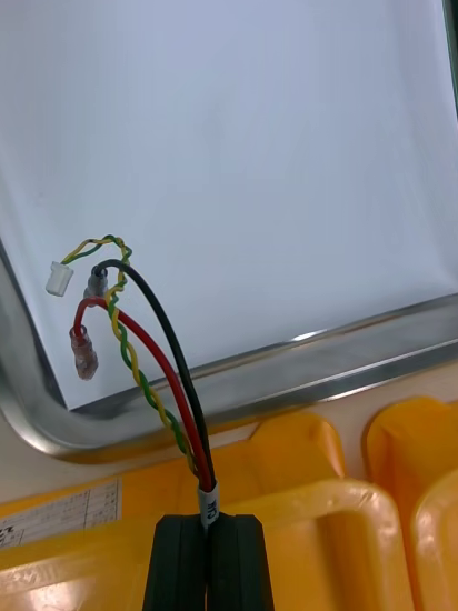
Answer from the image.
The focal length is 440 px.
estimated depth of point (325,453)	20.7cm
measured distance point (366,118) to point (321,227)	5.0cm
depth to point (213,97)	18.8cm
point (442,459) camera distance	18.9cm
